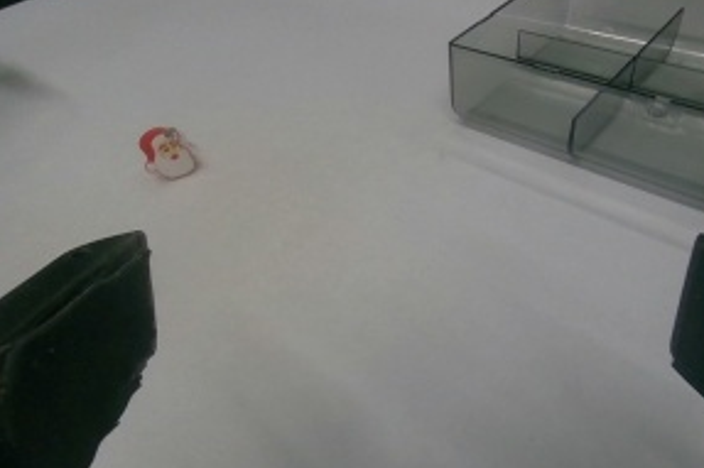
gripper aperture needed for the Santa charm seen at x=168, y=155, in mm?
21 millimetres
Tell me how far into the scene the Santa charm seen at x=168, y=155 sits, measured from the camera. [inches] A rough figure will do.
10 inches
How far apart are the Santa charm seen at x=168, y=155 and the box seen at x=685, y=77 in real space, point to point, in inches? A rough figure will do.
10 inches
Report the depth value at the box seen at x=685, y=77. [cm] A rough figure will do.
26 centimetres
